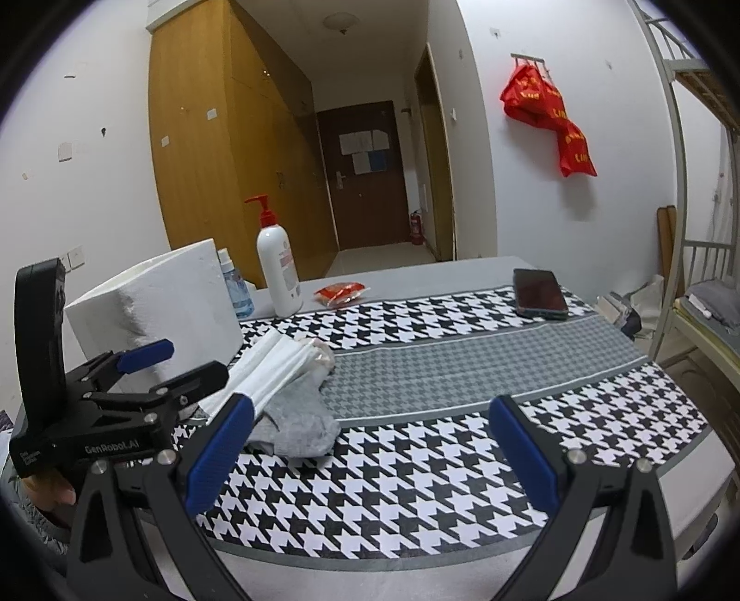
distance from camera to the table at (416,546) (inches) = 5.0
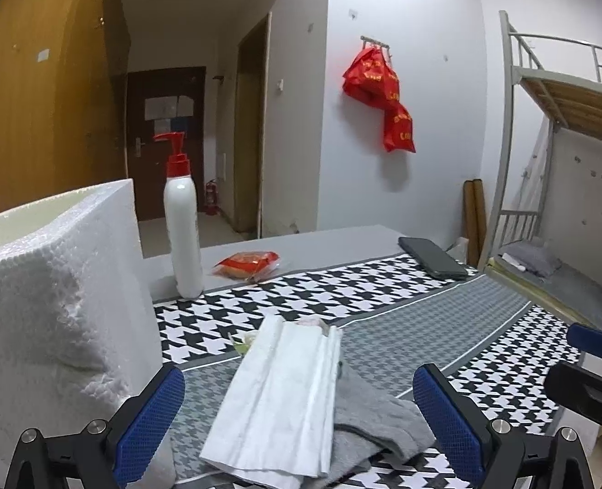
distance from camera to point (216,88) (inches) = 127.8
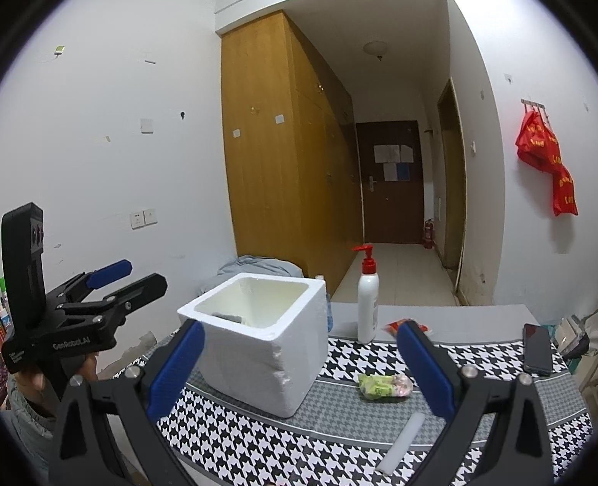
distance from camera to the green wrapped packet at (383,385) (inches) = 11.3
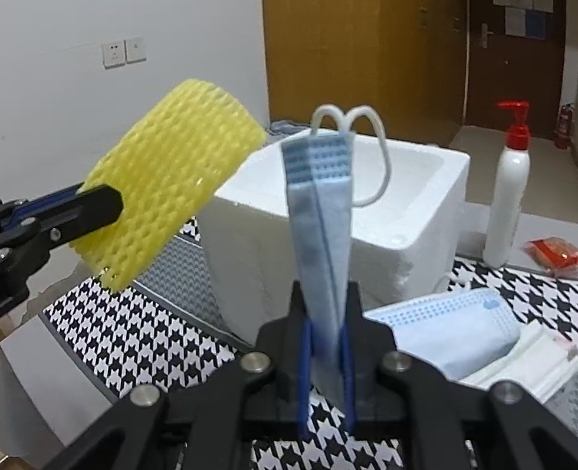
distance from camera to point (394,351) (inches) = 3.3
